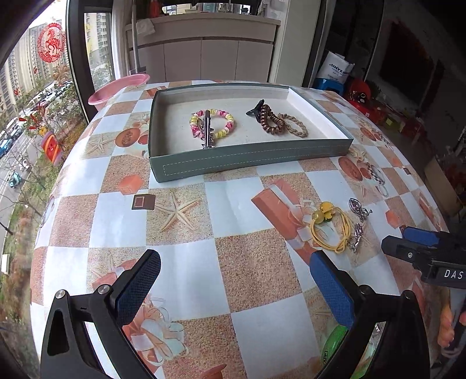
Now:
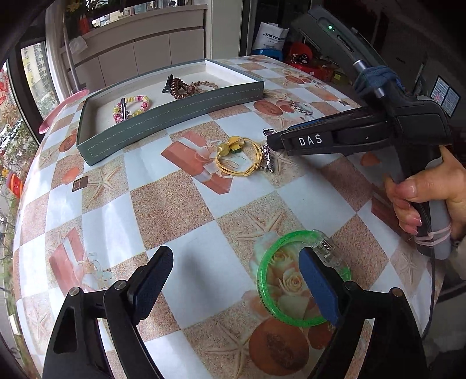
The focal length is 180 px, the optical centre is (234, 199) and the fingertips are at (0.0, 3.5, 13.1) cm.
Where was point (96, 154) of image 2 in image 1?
[171, 172]
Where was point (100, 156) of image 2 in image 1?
[174, 175]
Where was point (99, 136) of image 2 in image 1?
[181, 155]
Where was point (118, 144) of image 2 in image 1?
[199, 170]
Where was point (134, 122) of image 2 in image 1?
[225, 151]
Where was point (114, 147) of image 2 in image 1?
[194, 171]
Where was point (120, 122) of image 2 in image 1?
[206, 143]
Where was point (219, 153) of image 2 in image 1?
[314, 220]
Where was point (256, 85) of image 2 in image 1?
[346, 142]
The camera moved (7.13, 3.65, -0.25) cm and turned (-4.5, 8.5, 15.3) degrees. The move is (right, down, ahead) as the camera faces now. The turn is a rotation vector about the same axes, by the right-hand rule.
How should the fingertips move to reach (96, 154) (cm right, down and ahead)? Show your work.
Match in image 1: (171, 172)
Lens distortion: too large to triangulate
Estimated depth ≈ 16.8 cm
Right of the camera ≈ -17.0 cm
Down from the camera ≈ -5.6 cm
Offset = (right, down, depth) − fingertips = (-17.0, -5.6, 16.8) − (0.0, 3.5, 13.1) = (-17.0, -9.1, 3.7) cm
Between the fingers? no
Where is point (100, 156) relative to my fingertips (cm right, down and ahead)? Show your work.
Match in image 1: (174, 175)
Lens distortion: too large to triangulate
Estimated depth ≈ 17.3 cm
Right of the camera ≈ -16.8 cm
Down from the camera ≈ -5.4 cm
Offset = (right, down, depth) − fingertips = (-16.8, -5.4, 17.3) − (0.0, 3.5, 13.1) = (-16.8, -8.9, 4.2) cm
Between the fingers? no
